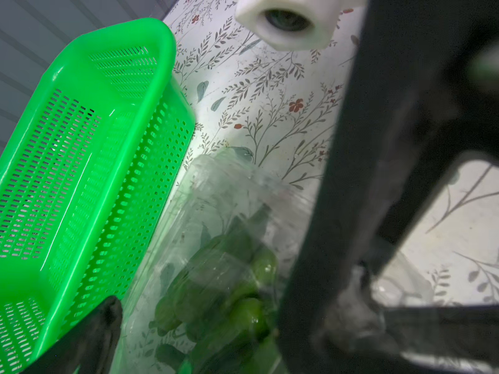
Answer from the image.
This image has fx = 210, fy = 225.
whats the distance gripper tips -> the green basket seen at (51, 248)
(in millimeters) Answer in a sentence.
The distance separating the green basket from the fingertips is 368 mm.
